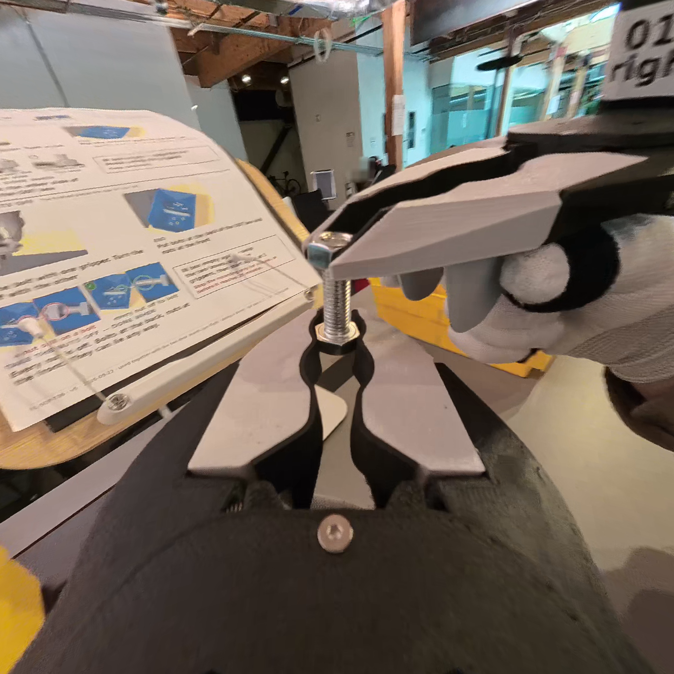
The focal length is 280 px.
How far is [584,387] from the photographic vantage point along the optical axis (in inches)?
14.85

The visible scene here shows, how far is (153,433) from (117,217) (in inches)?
11.73

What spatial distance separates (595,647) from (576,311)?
13.5cm

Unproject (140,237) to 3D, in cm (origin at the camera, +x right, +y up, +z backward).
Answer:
(-18.8, 9.6, -27.1)

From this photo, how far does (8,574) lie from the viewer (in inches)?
9.07

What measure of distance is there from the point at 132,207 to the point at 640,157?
360mm

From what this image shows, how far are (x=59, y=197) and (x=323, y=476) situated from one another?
374 millimetres

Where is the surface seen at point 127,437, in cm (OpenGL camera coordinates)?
(-126.2, -60.5, -170.7)

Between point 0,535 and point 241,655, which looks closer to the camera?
point 241,655

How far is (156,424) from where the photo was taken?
42.5cm

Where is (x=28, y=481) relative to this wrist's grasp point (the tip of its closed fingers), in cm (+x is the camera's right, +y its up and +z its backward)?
(-175.2, -83.0, -146.2)

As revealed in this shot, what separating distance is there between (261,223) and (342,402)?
0.260 metres

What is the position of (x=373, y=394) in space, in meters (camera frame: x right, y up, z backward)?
(0.011, -0.017, -0.082)

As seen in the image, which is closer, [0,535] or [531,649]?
[531,649]

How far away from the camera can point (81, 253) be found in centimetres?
24.3

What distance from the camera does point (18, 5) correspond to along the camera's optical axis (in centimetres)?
243.5

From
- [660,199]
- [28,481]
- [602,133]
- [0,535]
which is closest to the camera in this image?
[660,199]

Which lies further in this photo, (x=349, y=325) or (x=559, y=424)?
(x=559, y=424)

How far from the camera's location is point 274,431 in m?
0.071

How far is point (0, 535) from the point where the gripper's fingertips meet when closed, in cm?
47.6

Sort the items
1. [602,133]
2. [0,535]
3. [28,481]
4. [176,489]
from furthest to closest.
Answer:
[28,481], [0,535], [602,133], [176,489]

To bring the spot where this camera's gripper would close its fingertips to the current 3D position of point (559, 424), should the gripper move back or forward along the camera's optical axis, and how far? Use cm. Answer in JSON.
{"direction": "forward", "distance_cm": 19.5}

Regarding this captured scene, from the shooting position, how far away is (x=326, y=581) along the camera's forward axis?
0.143 feet

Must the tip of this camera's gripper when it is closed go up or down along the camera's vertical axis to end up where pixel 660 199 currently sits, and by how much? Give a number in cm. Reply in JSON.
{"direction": "up", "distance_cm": 2.8}

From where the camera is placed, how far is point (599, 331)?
138mm

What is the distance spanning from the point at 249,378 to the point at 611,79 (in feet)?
0.655

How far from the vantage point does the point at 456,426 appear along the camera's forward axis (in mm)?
72
